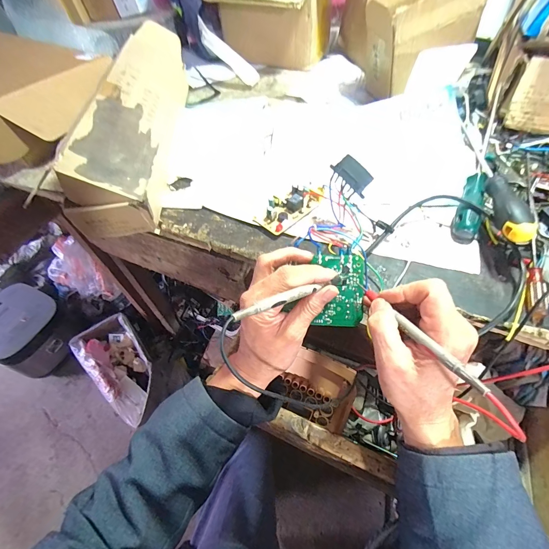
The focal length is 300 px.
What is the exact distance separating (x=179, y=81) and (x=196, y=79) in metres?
0.071

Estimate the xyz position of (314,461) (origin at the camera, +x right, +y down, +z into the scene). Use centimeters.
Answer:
(12.2, 57.3, 92.4)

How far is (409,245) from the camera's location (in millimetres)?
368

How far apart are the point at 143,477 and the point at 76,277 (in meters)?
1.048

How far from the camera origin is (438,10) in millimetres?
431

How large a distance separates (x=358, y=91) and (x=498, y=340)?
0.494 m

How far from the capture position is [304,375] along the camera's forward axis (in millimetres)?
416

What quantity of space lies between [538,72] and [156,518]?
2.326ft

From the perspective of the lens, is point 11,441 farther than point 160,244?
Yes

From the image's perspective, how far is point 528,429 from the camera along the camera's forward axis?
37.8cm

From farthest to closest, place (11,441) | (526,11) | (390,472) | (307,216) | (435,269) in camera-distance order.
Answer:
(11,441) → (526,11) → (307,216) → (435,269) → (390,472)

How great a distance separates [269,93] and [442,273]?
1.601 ft

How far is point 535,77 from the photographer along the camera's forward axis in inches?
16.36

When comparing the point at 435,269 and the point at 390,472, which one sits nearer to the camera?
the point at 390,472

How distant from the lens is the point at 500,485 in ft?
0.781

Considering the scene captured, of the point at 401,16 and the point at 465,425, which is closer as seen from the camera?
the point at 465,425

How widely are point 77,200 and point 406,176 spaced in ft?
1.448

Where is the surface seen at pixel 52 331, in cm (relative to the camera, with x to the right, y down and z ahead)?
(-73.8, 18.8, 100.6)

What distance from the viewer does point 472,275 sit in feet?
1.121

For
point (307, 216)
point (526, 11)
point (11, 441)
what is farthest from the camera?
point (11, 441)

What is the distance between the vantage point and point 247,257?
1.254 ft

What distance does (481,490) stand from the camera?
0.775ft

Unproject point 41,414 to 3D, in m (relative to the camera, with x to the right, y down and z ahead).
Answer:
(-0.805, 0.485, 1.045)
